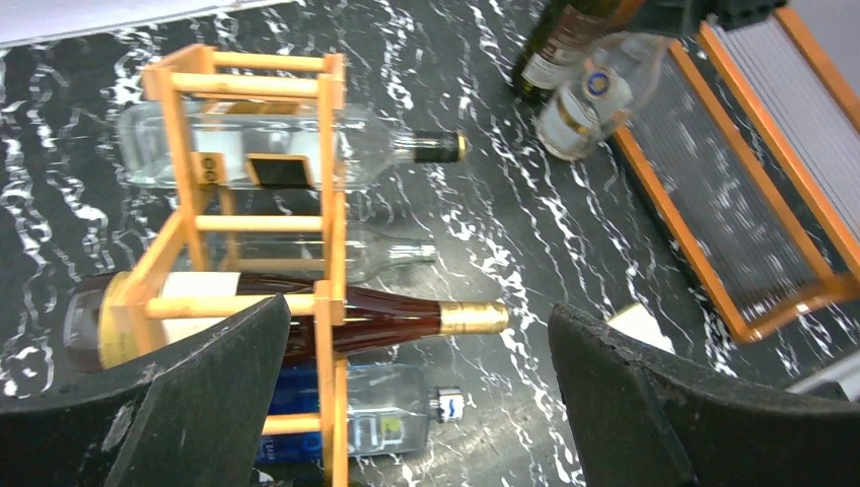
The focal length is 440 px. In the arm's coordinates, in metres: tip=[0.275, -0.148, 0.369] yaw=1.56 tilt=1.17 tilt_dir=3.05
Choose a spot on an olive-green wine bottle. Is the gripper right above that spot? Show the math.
Olive-green wine bottle: pixel (577, 20)
Spot straight below the gripper: (369, 342)
Error right in the image ≈ 0.211 m
Error up in the image ≈ 0.341 m
Image right, in the arm's axes = (cos(yaw), sin(yaw)) = (cos(1.56), sin(1.56)) = (0.011, 1.000)
Image up, in the arm's axes = (-sin(yaw), cos(yaw)) = (-1.000, 0.011)
Move = error right × image right + error up × image up = 0.211 × (0.011, 1.000) + 0.341 × (-1.000, 0.011) = (-0.339, 0.215) m
New position = tip + move = (0.275, -0.148) + (-0.339, 0.215) = (-0.064, 0.067) m
Distance to move = √((-0.339)² + 0.215²) = 0.401 m
Lined up (within 0.02 m)? 0.401 ≥ 0.02, so no
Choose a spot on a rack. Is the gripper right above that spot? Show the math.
Rack: pixel (184, 75)
Spot straight below the gripper: (369, 342)
Error right in the image ≈ -0.136 m
Error up in the image ≈ 0.167 m
Image right, in the arm's axes = (cos(yaw), sin(yaw)) = (cos(1.56), sin(1.56)) = (0.011, 1.000)
Image up, in the arm's axes = (-sin(yaw), cos(yaw)) = (-1.000, 0.011)
Move = error right × image right + error up × image up = -0.136 × (0.011, 1.000) + 0.167 × (-1.000, 0.011) = (-0.168, -0.134) m
New position = tip + move = (0.275, -0.148) + (-0.168, -0.134) = (0.107, -0.282) m
Distance to move = √((-0.168)² + (-0.134)²) = 0.215 m
Lined up (within 0.02 m)? 0.215 ≥ 0.02, so no
